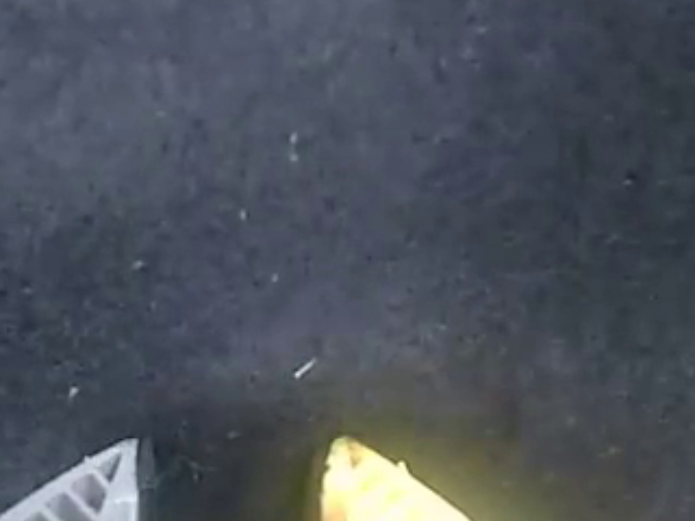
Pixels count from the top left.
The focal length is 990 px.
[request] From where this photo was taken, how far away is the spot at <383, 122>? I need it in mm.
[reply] 112 millimeters
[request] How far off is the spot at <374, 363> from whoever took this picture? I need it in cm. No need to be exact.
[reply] 12 centimeters
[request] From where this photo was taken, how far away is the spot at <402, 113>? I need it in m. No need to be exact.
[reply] 0.11 meters
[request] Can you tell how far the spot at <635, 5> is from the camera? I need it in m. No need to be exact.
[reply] 0.11 meters
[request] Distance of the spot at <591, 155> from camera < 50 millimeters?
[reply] no
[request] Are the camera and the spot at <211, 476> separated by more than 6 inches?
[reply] no
